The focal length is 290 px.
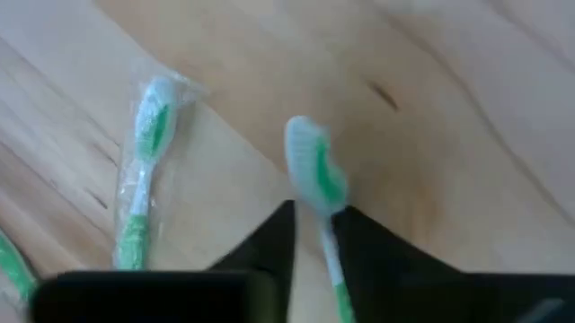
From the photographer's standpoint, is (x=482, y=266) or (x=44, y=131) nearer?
(x=482, y=266)

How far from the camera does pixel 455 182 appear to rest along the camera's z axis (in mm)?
90

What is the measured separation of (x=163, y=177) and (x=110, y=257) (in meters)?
0.068

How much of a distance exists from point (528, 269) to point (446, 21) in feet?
0.265

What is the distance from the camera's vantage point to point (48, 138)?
0.141 meters

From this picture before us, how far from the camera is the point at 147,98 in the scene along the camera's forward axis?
0.367 feet

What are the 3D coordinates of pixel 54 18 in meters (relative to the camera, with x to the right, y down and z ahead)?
(-0.095, -0.059, 0.118)

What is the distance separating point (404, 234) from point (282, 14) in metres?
0.083

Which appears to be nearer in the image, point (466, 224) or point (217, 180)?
point (466, 224)

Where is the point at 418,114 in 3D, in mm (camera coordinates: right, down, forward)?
(40, -14, 88)

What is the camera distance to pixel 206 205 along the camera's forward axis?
4.80 inches

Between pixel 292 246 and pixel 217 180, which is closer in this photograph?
pixel 292 246

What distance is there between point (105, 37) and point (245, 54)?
0.199ft

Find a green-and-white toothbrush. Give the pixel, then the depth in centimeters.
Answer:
(316,175), 9.9 centimeters

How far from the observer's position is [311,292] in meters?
0.118

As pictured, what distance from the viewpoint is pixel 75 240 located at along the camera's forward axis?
0.522 feet

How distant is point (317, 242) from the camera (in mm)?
109

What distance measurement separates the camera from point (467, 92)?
82 mm
